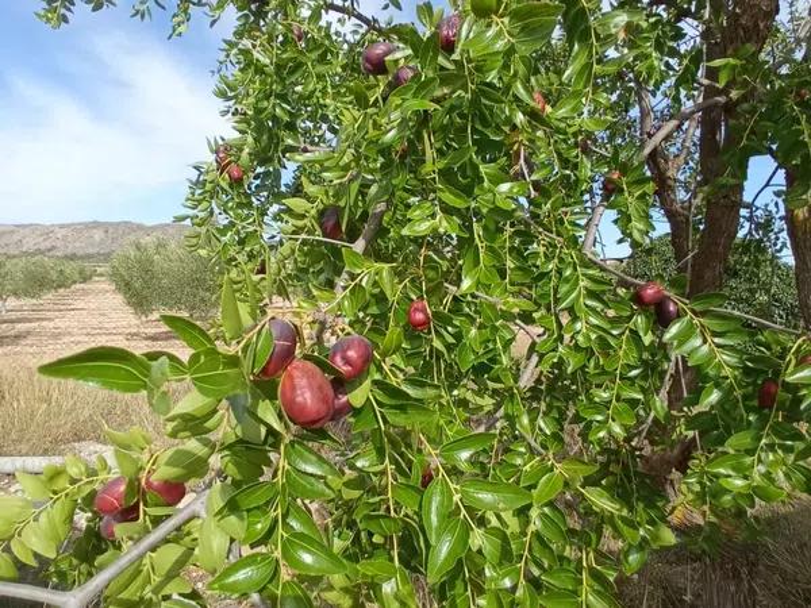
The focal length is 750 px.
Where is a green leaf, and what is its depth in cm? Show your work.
Pixel: (103, 369)
Endpoints: (39, 366), (149, 372)
Size in pixels = sqrt((149 - 39)^2 + (372 - 366)^2) = 110 px
True size ≈ 4.9 cm
Depth = focal length * true size / size in pixels = 750 * 4.9 / 110 = 33.4 cm
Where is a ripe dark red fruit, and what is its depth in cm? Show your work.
Pixel: (306, 395)
Endpoints: (293, 361), (319, 427)
Size in pixels = sqrt((319 - 293)^2 + (427 - 361)^2) = 71 px
True size ≈ 3.7 cm
Depth = focal length * true size / size in pixels = 750 * 3.7 / 71 = 39.1 cm
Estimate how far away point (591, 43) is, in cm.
52.8
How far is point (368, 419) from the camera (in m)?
0.428
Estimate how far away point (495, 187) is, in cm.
51.3
